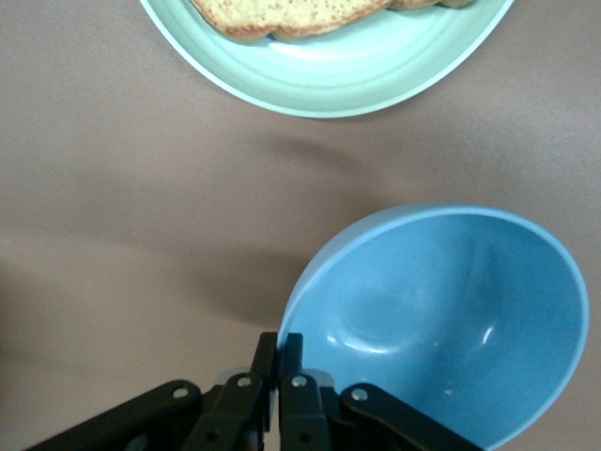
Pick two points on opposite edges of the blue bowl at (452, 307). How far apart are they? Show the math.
Actual size ≈ 12.3 cm
Opposite edges: (313, 260), (578, 361)
Apparent size = √((578 − 313)² + (361 − 260)²) = 284 px
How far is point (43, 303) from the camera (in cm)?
26.8
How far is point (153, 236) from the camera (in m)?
0.247
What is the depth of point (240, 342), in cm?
27.7
